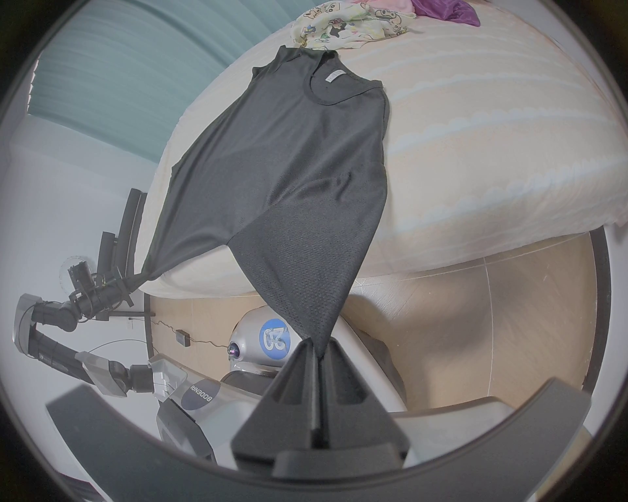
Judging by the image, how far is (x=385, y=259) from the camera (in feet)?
0.567

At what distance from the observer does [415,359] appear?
1.293 feet

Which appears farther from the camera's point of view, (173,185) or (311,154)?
(173,185)

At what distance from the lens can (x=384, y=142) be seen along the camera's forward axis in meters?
0.140

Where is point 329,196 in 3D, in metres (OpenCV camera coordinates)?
(0.014, -0.050, 0.150)

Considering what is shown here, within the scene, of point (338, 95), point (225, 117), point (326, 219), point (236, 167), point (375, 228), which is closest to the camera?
point (375, 228)

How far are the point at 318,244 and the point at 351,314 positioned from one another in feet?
1.490

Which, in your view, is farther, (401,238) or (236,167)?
(236,167)

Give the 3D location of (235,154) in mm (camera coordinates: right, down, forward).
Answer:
(-141, -174, 262)

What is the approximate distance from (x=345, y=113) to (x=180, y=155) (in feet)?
2.226

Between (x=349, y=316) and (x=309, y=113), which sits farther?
(x=349, y=316)

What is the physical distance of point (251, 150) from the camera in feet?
0.790

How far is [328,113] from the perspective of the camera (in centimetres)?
17.5

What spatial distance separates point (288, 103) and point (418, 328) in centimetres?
61.0

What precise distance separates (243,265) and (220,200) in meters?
0.153

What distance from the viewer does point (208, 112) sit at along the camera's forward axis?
474mm

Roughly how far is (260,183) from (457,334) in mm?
595

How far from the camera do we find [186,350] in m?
1.006

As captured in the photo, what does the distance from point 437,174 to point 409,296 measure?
0.429 metres

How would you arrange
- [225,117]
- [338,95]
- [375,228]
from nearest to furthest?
1. [375,228]
2. [338,95]
3. [225,117]

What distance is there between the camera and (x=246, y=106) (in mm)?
294

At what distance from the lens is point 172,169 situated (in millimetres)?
472

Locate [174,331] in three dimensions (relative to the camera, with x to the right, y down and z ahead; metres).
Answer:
(-1.246, 0.719, 1.157)
